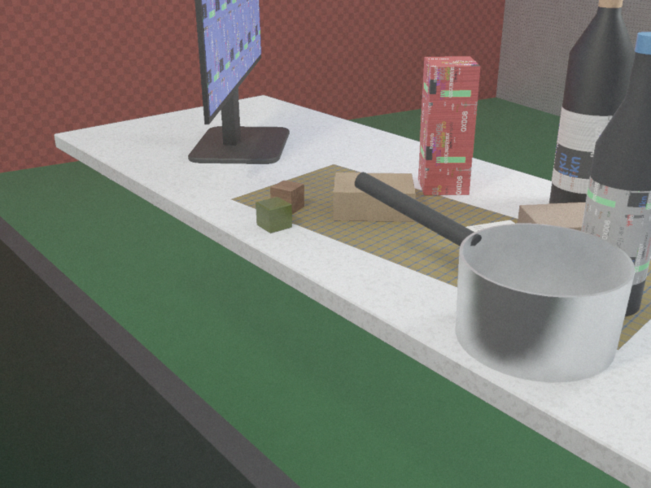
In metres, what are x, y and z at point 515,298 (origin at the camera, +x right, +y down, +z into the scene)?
(0.176, 0.050, 0.658)

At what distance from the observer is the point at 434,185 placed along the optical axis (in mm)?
1132

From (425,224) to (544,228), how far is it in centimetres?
13.2

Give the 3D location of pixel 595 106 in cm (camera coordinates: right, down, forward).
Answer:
(37.2, -19.0, 98.1)

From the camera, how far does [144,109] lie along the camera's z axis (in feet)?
11.849

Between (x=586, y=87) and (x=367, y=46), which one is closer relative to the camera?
(x=586, y=87)

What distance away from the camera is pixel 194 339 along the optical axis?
2.049 m

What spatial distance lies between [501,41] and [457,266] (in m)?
4.021

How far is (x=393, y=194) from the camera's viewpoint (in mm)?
829

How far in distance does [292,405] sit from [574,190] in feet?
3.229

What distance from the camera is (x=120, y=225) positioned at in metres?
2.803

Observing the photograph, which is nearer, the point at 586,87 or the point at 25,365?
the point at 25,365

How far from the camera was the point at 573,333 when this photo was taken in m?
0.659

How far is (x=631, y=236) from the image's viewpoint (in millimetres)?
752

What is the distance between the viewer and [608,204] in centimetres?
74.9

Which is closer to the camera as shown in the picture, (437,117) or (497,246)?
(497,246)

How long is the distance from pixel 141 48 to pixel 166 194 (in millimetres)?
2587
